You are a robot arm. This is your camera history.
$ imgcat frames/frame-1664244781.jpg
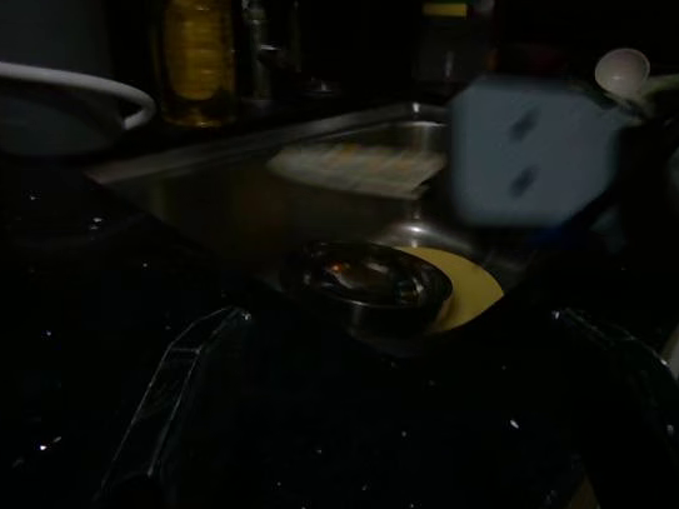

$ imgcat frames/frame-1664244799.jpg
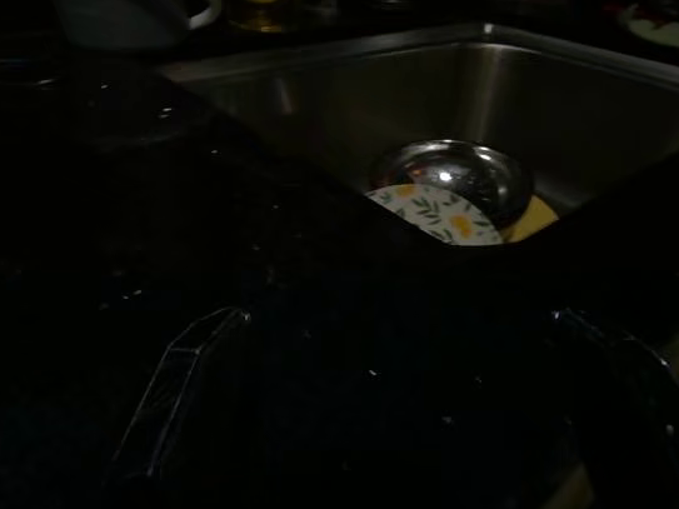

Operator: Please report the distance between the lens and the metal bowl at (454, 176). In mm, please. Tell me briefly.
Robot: 549 mm, roughly.
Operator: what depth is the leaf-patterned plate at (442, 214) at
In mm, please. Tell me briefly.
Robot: Roughly 467 mm from the viewpoint.
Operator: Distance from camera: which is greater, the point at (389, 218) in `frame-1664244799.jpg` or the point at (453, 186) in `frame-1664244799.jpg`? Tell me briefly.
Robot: The point at (453, 186) in `frame-1664244799.jpg`, I'd say.
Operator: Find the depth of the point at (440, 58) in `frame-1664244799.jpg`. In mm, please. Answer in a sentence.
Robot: It's roughly 632 mm from the lens.
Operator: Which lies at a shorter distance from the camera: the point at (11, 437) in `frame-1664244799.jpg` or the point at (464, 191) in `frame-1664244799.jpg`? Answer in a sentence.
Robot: I'd say the point at (11, 437) in `frame-1664244799.jpg`.
